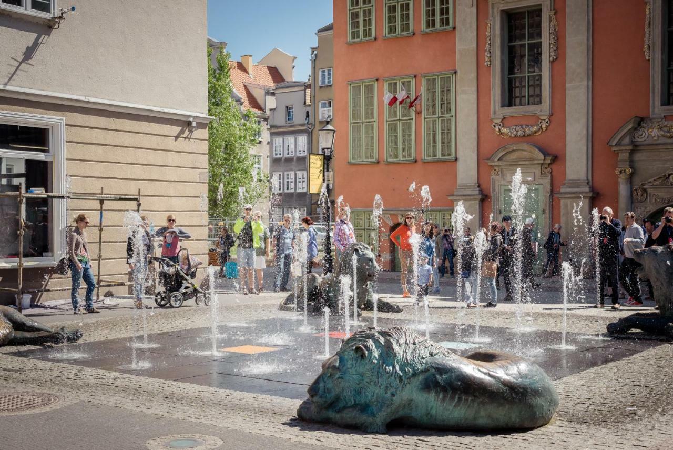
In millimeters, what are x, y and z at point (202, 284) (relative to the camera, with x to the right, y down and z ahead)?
(-2848, 1264, 16703)

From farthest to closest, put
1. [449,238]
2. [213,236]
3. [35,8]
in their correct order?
[213,236] > [449,238] > [35,8]

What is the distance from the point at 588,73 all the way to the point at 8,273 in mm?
16985

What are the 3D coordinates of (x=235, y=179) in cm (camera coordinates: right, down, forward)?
(-649, -291, 5056)

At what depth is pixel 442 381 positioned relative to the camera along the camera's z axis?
5469mm

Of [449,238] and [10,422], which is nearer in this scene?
[10,422]

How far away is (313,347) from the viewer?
33.0 ft

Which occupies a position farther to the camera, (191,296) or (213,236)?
(213,236)

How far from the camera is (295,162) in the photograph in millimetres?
65562

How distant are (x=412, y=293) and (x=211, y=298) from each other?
5968 millimetres

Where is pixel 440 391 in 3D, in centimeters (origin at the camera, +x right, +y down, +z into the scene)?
(73, 116, 548)

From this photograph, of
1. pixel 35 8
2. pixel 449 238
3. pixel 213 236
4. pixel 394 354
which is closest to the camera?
pixel 394 354

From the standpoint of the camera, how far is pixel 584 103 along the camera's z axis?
76.6ft

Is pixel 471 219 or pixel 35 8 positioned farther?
pixel 471 219

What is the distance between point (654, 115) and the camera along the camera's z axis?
22094 millimetres

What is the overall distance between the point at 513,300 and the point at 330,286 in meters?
4.86

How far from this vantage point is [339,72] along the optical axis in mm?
28859

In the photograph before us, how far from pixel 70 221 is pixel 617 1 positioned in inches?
651

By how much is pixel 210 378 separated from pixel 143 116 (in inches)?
412

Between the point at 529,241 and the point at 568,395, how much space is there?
1106 cm

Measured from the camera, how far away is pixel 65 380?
25.9ft

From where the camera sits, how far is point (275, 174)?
67125 mm

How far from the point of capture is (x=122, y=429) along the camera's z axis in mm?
5750
